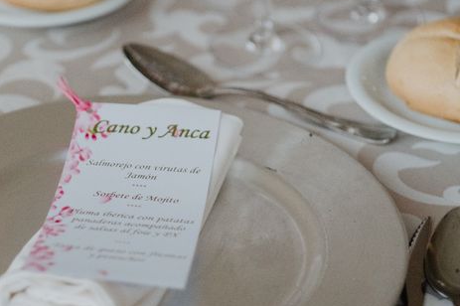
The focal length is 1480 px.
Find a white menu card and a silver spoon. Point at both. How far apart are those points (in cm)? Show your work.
White menu card: at (129, 194), depth ≈ 84.7 cm
Silver spoon: at (208, 87), depth ≈ 99.6 cm
Difference across the image ≈ 8.4 cm
Depth difference = 99.6 - 84.7 = 14.9 cm
Distance = sqrt(difference across the image^2 + depth difference^2) = sqrt(8.4^2 + 14.9^2) = 17.1 cm
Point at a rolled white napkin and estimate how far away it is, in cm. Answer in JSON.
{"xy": [90, 299], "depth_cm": 75.8}
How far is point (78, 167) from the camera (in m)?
0.87
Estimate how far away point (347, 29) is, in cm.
108.9
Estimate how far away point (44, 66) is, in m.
1.04
